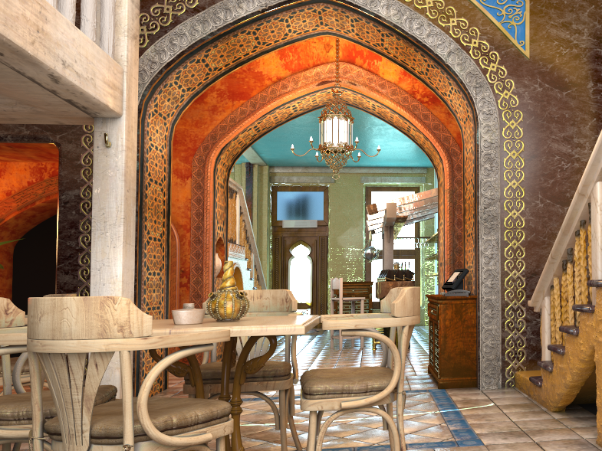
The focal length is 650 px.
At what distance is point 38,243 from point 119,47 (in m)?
7.05

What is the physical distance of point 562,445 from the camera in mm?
4314

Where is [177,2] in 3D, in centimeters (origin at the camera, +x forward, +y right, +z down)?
(768, -129, -237)

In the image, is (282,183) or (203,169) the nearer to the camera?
(203,169)

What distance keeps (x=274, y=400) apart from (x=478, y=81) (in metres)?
4.08

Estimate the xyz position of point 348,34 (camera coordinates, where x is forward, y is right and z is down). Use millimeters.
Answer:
(8368, 560, -2384)

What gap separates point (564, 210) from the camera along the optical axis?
277 inches

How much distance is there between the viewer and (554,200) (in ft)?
23.2

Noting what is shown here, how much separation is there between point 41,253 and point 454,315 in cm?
728

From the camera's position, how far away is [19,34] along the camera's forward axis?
13.0ft

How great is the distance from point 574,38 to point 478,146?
174 cm

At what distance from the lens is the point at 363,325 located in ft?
11.5

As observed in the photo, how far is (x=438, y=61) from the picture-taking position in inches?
291

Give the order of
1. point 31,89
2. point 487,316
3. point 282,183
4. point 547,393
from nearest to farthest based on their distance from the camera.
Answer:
point 31,89
point 547,393
point 487,316
point 282,183

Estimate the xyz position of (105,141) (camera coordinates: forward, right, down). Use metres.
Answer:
(5.33, -1.37, -0.61)

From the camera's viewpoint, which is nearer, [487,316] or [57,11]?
[57,11]

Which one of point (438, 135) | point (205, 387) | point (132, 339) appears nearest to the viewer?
point (132, 339)

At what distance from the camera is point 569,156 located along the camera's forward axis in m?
7.08

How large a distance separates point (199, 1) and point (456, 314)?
4.42 meters

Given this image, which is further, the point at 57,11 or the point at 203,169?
the point at 203,169

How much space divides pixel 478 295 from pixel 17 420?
4.84 metres

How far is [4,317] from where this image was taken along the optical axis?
3.98 m

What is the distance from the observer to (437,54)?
7.34 m
